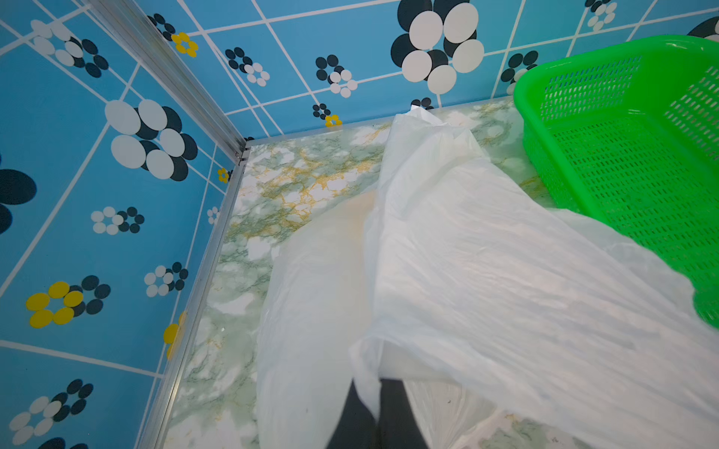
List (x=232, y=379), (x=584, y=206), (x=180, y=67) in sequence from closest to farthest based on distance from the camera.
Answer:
(x=584, y=206), (x=232, y=379), (x=180, y=67)

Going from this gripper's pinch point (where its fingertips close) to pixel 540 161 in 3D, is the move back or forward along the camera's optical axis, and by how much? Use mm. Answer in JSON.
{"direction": "forward", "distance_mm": 264}

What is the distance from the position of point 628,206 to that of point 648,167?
0.08 meters

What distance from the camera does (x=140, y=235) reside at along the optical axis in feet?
1.26

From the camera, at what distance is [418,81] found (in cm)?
48.9

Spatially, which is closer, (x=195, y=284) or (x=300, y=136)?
(x=195, y=284)

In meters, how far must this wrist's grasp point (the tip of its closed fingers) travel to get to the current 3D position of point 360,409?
0.03

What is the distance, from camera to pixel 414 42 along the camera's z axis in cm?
43.3

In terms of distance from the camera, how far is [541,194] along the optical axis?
1.230 feet

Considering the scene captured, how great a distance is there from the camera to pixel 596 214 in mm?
251

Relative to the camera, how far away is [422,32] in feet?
1.38

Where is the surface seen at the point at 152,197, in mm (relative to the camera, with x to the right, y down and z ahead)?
(-363, -17, 407)

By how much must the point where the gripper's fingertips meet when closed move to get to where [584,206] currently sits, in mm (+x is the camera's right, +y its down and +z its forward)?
(217, -52, 166)

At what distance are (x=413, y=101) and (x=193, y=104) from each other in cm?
43.2

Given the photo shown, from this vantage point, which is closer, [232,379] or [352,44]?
[232,379]

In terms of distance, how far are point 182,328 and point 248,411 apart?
20.5 centimetres

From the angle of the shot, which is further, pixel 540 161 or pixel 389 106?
pixel 389 106

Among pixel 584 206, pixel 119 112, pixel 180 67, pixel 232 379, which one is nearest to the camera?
pixel 584 206

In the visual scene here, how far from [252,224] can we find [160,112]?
0.24 meters

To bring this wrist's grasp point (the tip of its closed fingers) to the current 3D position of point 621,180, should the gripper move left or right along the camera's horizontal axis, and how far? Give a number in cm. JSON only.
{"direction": "right", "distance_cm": 35.1}

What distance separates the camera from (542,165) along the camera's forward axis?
356mm

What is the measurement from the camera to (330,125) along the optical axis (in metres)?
0.56

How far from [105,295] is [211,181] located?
0.838 ft

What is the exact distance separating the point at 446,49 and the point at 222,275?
1.720 ft

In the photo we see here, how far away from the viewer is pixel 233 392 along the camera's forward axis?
0.32 meters

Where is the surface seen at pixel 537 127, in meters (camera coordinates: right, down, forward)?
(0.205, -0.096, 0.318)

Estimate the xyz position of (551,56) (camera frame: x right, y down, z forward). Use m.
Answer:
(0.318, -0.257, 0.453)
